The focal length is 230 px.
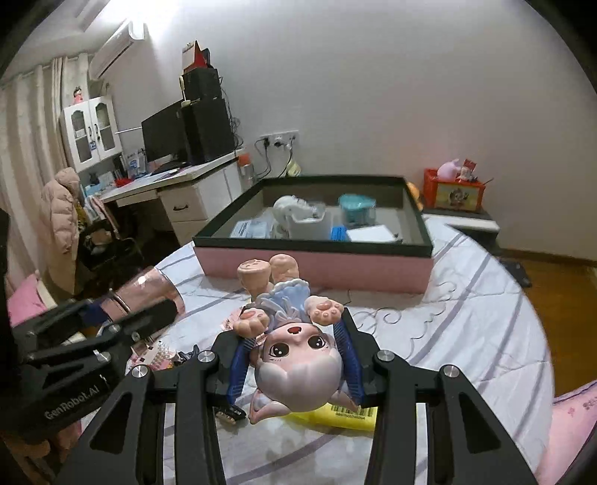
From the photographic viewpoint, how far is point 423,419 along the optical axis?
113 mm

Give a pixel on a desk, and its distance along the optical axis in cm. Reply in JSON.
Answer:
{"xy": [168, 183], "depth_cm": 102.9}

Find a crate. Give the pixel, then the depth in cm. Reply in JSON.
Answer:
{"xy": [453, 192], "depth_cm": 92.8}

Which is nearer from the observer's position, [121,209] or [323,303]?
[323,303]

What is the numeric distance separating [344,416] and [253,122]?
1.503 metres

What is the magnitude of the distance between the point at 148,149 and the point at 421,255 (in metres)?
1.924

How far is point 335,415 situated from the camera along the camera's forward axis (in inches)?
4.91

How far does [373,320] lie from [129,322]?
196 mm

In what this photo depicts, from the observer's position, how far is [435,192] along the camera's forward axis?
38.27 inches

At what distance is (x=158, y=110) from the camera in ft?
4.482

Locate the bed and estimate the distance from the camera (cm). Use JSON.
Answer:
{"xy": [466, 328], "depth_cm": 16.4}

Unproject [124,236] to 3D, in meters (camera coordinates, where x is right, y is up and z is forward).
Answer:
(-1.371, 0.158, 1.494)

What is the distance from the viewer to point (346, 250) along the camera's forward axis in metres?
0.217

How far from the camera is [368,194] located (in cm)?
39.5

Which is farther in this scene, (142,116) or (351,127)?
(142,116)

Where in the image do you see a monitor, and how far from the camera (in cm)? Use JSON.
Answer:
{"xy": [164, 136], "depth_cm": 129.3}

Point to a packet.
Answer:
[347, 414]

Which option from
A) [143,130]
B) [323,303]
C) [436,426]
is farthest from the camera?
[143,130]

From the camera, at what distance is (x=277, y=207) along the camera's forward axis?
33.9 centimetres

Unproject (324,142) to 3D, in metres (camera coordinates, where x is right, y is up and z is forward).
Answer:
(0.181, 0.659, 1.214)

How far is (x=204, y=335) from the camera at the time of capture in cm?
21.4

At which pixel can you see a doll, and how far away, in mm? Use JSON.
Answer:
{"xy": [295, 358], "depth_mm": 80}

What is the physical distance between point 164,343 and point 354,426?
200 mm
